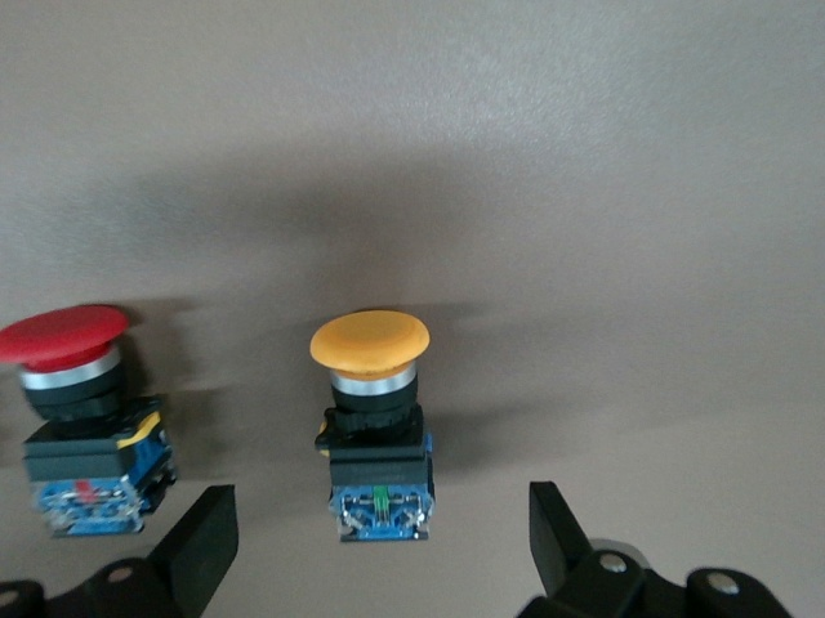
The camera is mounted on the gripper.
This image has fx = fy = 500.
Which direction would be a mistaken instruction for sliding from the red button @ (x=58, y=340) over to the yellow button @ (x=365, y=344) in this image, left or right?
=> Left
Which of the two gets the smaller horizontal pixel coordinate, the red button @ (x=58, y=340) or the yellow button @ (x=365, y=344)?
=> The red button
